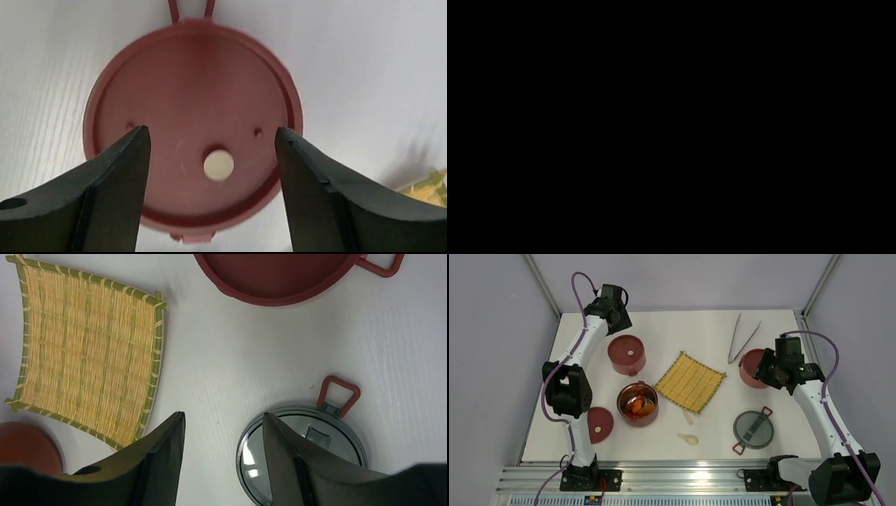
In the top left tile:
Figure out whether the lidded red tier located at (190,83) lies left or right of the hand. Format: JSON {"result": "left"}
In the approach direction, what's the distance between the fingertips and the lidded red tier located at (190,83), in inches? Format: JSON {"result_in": 3.3}
